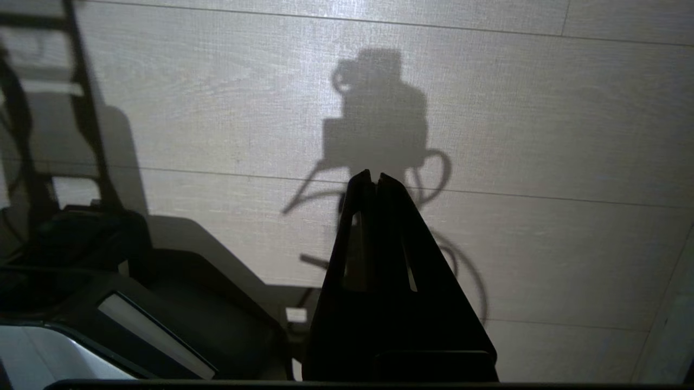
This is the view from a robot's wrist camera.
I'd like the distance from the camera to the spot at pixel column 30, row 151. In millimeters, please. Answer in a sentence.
The spot at pixel column 30, row 151 is at a depth of 453 millimetres.
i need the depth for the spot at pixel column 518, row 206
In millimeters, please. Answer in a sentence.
The spot at pixel column 518, row 206 has a depth from the camera of 462 millimetres.
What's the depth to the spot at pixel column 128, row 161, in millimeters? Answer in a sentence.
Along the camera's viewing axis, the spot at pixel column 128, row 161 is 455 millimetres out.
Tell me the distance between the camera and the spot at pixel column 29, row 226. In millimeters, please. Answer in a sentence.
The camera is separated from the spot at pixel column 29, row 226 by 486 millimetres.
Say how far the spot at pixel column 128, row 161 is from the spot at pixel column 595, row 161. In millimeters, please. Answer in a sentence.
In the real scene, the spot at pixel column 128, row 161 and the spot at pixel column 595, row 161 are separated by 601 millimetres, point to point.
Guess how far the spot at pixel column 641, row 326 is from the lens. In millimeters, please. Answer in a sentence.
In this image, the depth of the spot at pixel column 641, row 326 is roughly 517 millimetres.
